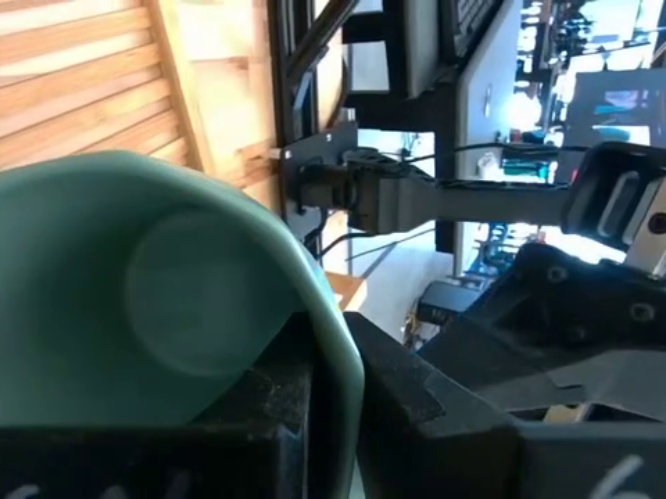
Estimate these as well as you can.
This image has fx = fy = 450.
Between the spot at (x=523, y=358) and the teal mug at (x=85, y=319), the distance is 132 mm.
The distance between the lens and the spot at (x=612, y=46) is 3584 mm.
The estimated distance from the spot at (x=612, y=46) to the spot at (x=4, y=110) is 4278 mm.
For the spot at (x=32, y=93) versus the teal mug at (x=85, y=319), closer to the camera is the teal mug at (x=85, y=319).
